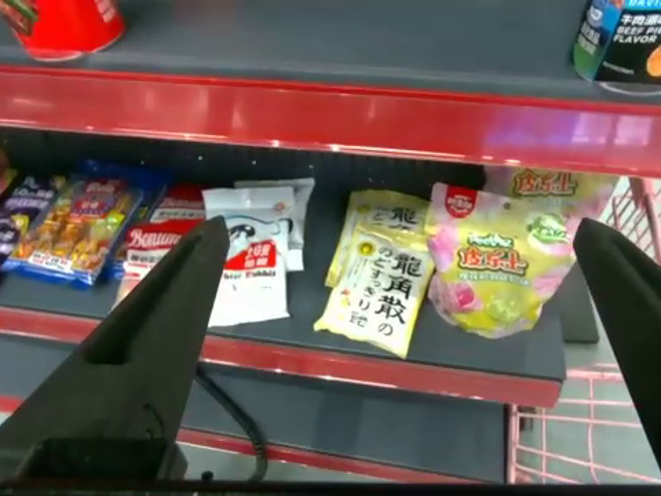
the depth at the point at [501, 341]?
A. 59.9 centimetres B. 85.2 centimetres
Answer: A
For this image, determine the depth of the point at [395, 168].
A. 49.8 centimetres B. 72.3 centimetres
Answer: B
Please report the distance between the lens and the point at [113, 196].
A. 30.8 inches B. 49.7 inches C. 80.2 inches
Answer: A
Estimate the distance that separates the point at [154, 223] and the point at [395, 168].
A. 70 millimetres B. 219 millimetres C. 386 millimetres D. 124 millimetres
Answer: C
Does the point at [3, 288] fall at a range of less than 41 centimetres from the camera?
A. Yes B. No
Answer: B
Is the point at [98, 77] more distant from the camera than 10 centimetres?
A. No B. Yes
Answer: B
